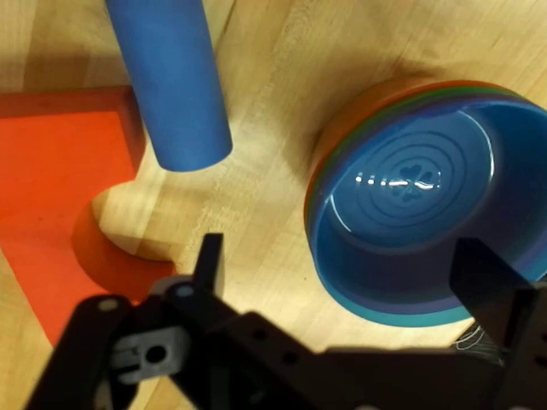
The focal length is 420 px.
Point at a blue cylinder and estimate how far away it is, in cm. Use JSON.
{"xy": [160, 26], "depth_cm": 16.2}
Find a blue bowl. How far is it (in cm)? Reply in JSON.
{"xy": [472, 169], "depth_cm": 22.0}
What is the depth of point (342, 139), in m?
0.177
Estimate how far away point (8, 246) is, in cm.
21.5
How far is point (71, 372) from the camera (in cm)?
8.3
